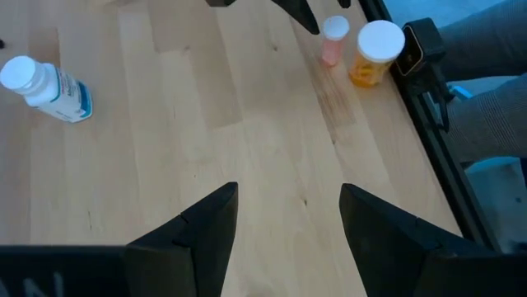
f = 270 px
Suppose the white bottle at pixel <53, 91> is pushed on its left side, camera view. Does it slide toward the pink-red bottle at pixel <335, 29>?
yes
Suppose a check flags an error unless the pink-red bottle at pixel <335, 29> sits left of the gripper from the camera's view. Would the check pass?
no
If horizontal pixel positions are counted from the image's left edge, is the white bottle at pixel <53, 91>'s value smaller or larger than the gripper's?
smaller
